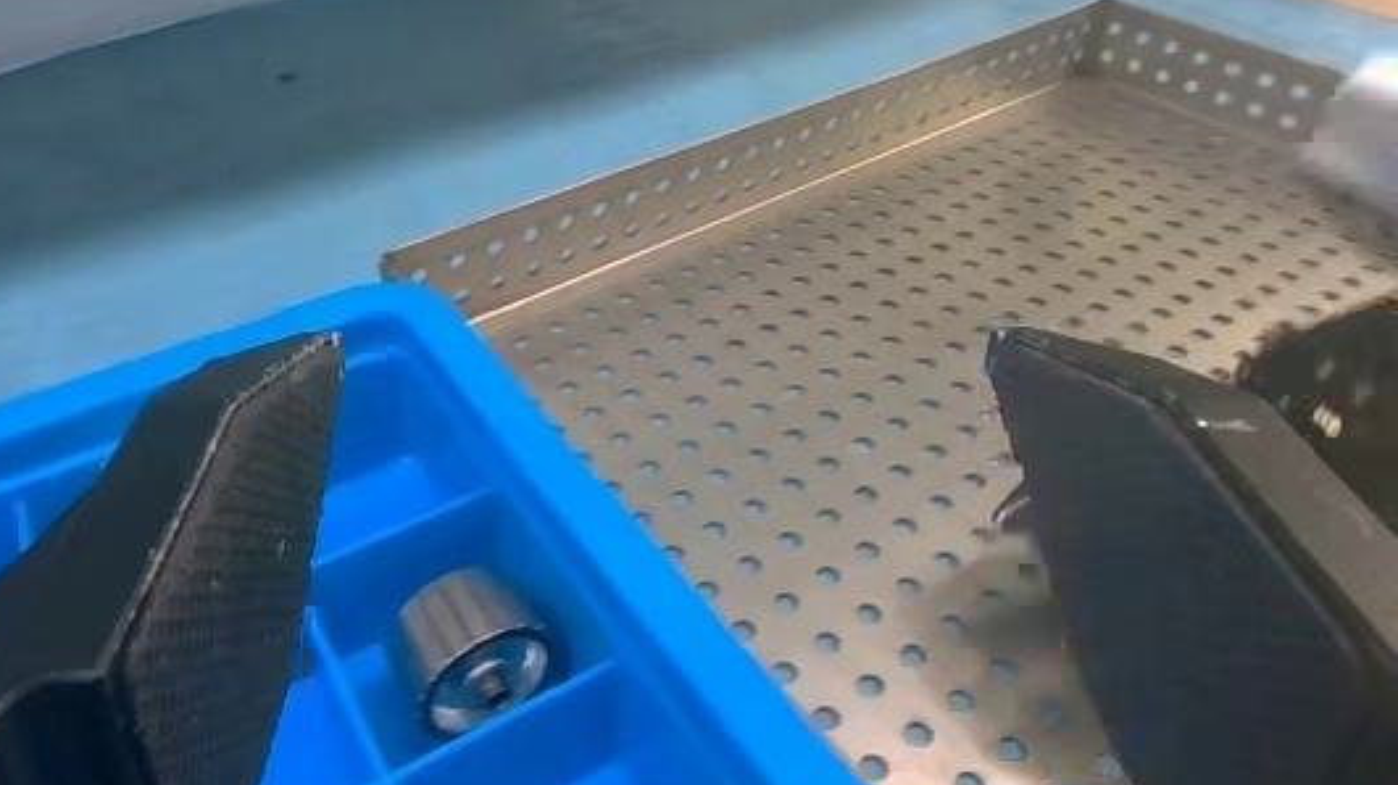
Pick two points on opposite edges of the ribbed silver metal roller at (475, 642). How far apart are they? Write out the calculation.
Actual size ≈ 2.8 cm
Endpoints: (412, 675), (531, 613)
Size in pixels = √((531 − 412)² + (675 − 613)²) = 134 px
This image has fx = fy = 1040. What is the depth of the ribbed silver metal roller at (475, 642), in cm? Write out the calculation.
Distance = focal length × actual size / size in pixels = 1040 × 2.8 / 134 = 21.7 cm
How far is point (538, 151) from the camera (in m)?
0.477
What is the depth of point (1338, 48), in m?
0.543
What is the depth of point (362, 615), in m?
0.243
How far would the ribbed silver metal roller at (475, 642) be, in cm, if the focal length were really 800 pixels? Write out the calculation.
Distance = focal length × actual size / size in pixels = 800 × 2.8 / 134 = 16.7 cm
